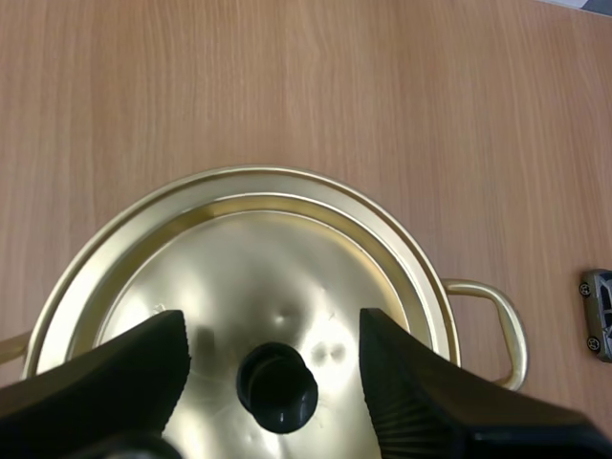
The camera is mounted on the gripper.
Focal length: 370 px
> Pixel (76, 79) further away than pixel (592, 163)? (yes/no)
no
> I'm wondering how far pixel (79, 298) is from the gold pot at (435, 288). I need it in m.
0.143
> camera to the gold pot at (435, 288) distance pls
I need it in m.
0.166
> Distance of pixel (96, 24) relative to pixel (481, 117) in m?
0.272
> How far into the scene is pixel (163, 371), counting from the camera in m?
0.102
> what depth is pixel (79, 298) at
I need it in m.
0.134
